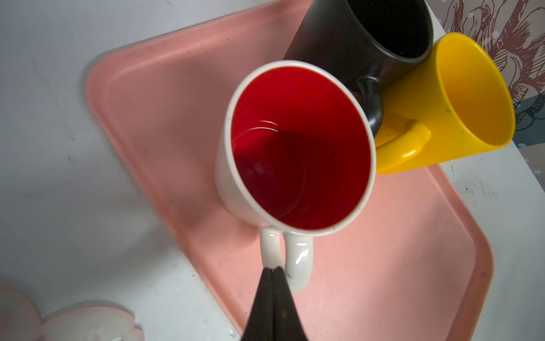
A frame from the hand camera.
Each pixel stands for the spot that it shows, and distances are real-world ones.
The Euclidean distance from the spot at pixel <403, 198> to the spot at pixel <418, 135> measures 5 inches.
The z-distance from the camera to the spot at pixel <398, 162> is 5 inches.
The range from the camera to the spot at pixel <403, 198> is 9 inches.
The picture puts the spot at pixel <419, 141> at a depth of 5 inches.
